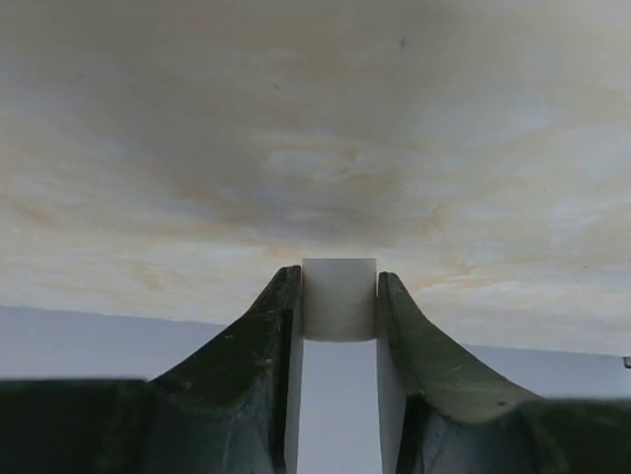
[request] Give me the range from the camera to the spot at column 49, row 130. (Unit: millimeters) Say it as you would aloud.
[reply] one hundred one millimetres
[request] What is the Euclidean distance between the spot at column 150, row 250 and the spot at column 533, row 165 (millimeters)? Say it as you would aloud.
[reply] one hundred thirty-three millimetres
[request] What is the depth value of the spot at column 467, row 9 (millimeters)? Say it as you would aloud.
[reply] sixty millimetres
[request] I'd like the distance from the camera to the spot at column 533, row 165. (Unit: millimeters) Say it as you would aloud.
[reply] ninety-eight millimetres
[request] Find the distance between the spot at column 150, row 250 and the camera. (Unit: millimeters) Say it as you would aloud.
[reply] one hundred eighty-nine millimetres
